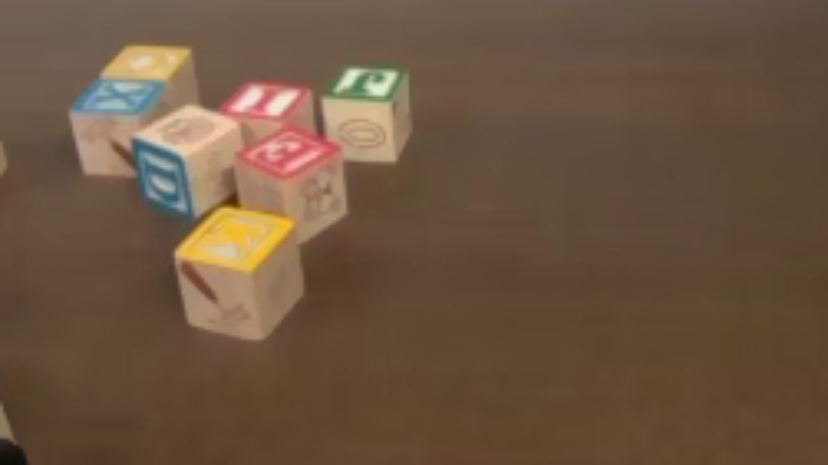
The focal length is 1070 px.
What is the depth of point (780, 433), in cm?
32.8
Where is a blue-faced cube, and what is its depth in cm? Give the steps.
Location: (189, 146)
Edge pixels: (142, 186), (242, 136)
Apparent span = √((242 - 142)² + (186 - 136)²) = 112 px
Real span ≈ 4.5 cm
Distance from the camera = focal length · real span / apparent span = 1070 · 4.5 / 112 = 43.0 cm
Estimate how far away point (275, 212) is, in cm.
40.3
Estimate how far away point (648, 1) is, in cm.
61.3
